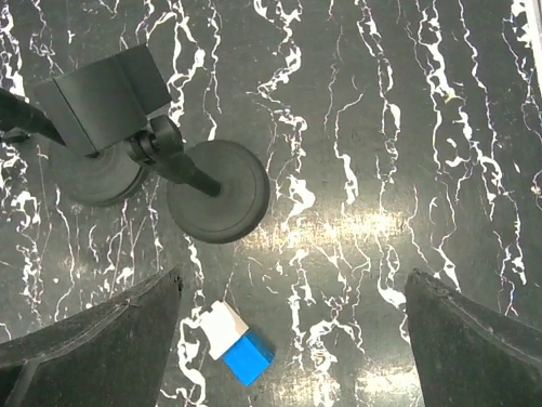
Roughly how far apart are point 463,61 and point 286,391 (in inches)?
15.39

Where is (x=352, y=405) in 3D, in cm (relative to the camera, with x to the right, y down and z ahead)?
(8.1, 20.2, 41.2)

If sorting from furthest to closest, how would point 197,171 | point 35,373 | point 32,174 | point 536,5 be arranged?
point 32,174 → point 536,5 → point 197,171 → point 35,373

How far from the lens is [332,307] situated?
42.8 centimetres

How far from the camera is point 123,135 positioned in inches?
9.14

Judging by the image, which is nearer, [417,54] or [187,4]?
[417,54]

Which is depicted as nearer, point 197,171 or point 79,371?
point 79,371

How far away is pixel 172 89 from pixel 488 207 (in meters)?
0.36

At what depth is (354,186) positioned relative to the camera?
442mm

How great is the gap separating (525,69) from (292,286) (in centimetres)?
33.1

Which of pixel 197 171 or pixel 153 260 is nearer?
pixel 197 171

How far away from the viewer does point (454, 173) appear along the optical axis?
1.402 feet

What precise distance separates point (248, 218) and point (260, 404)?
7.54 inches

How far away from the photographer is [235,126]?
471 mm

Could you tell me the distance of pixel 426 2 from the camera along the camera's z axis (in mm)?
457

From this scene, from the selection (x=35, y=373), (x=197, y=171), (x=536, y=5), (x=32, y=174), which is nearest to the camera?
(x=35, y=373)

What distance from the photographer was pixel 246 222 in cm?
44.6

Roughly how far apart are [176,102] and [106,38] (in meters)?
0.12

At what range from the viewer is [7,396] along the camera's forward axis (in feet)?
0.20

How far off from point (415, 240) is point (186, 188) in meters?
0.24

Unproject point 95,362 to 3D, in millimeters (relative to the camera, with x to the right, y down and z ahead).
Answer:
(-36, 33, 88)

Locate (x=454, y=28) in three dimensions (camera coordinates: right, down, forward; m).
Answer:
(0.197, -0.187, 0.449)

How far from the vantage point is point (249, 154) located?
0.45 m
